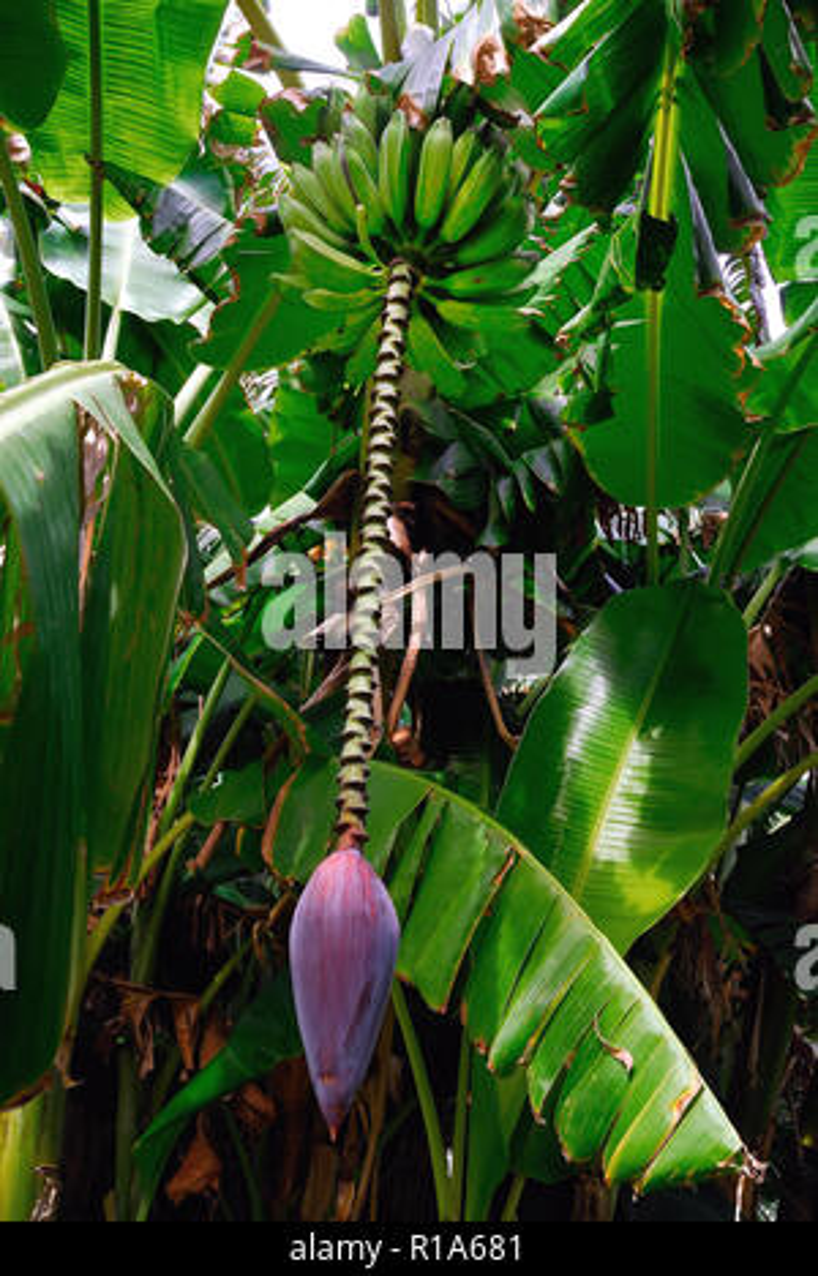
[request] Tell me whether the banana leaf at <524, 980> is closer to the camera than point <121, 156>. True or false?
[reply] True
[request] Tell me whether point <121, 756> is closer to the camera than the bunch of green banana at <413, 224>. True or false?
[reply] True
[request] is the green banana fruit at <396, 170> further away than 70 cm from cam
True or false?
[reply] True
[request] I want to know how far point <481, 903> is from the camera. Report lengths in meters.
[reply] 1.979 m
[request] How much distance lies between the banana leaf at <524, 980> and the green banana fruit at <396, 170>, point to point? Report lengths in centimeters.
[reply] 100.7 cm
